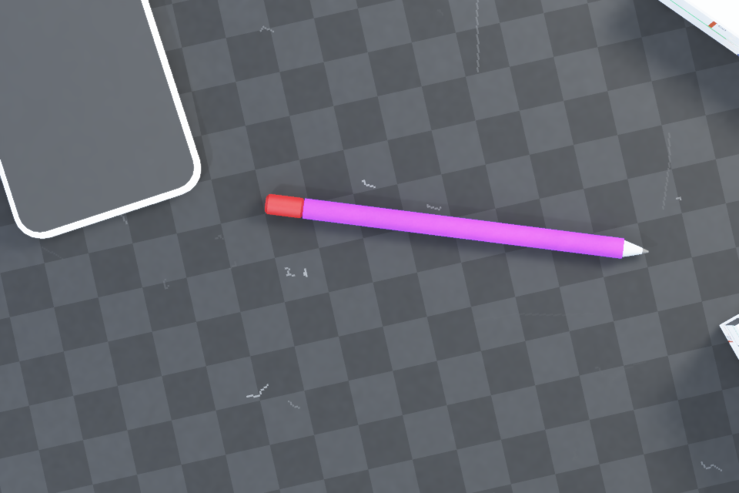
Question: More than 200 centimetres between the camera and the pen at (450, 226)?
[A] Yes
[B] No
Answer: B

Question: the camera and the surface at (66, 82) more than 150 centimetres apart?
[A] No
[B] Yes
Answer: A

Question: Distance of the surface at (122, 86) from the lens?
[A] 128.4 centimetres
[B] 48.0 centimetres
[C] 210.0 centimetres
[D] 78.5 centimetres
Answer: D

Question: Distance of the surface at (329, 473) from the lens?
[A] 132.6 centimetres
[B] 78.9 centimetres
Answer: B

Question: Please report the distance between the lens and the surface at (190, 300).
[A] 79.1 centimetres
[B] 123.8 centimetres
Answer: A

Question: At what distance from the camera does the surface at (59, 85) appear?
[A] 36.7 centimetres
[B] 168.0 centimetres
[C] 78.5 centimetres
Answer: C

